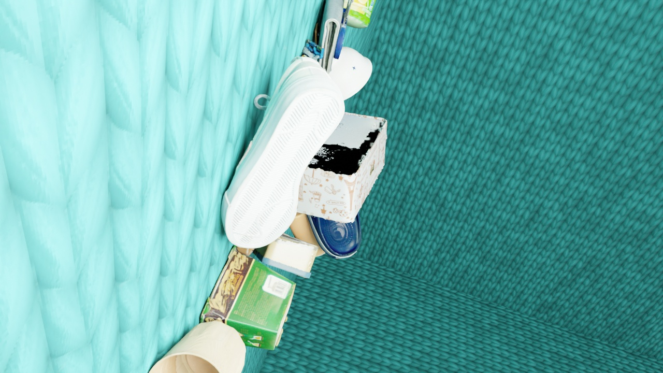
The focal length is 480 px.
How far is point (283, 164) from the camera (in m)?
0.49
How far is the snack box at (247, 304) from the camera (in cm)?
68.4
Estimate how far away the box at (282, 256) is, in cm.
82.6
